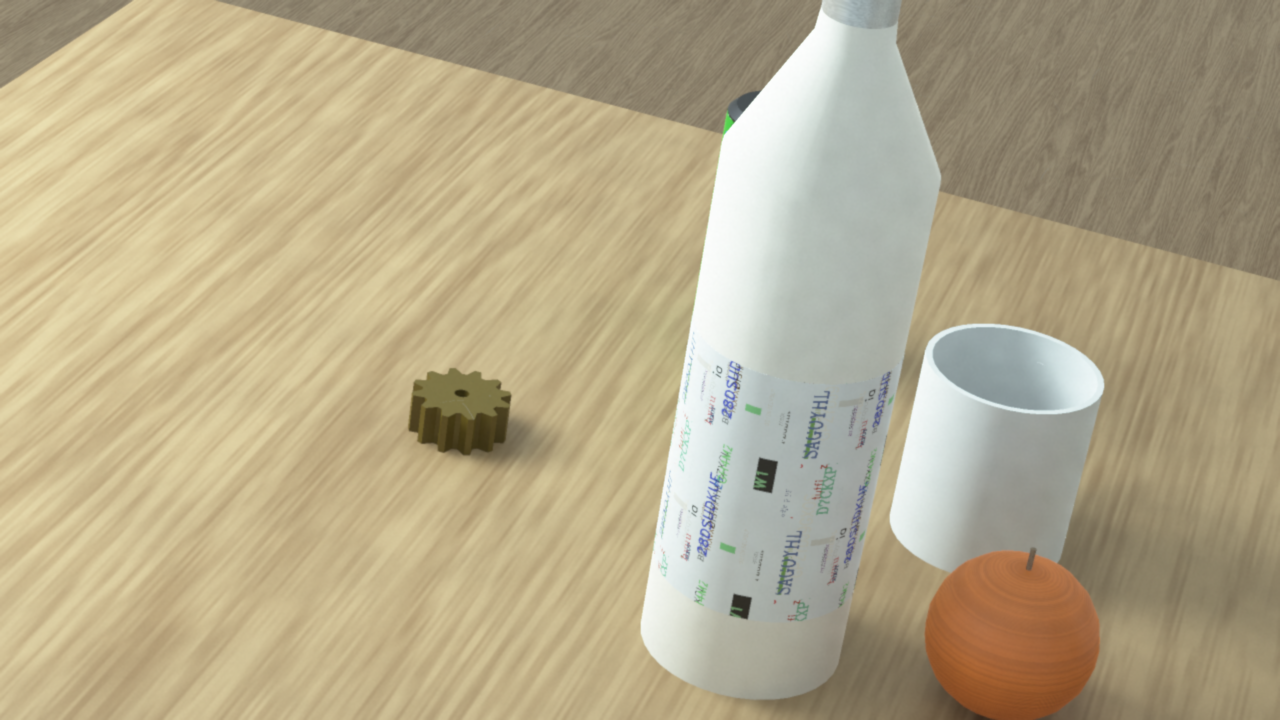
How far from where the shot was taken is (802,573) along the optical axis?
1.133 metres

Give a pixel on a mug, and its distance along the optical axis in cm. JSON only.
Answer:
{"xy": [991, 450], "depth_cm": 123.7}

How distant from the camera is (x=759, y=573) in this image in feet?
3.708

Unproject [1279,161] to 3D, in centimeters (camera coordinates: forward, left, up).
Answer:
(361.4, -84.3, 26.2)

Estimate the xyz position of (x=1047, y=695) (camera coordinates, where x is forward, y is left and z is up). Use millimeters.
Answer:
(1142, -170, -140)

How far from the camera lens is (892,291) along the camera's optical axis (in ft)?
3.540

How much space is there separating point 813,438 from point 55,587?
0.330 metres

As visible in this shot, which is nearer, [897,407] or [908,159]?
[908,159]

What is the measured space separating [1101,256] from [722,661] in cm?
53.3

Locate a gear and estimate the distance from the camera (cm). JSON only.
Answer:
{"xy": [459, 411], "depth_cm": 129.7}

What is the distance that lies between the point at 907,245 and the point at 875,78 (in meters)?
0.068

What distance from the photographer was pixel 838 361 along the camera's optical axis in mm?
1084

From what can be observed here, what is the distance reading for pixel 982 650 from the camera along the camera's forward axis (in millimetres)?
1137

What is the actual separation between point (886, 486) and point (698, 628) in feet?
0.687

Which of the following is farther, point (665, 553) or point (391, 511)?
point (391, 511)

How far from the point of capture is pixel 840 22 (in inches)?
41.19

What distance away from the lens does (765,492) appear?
111.2 cm

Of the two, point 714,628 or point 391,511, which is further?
point 391,511

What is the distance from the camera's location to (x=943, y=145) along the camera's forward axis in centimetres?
350.6
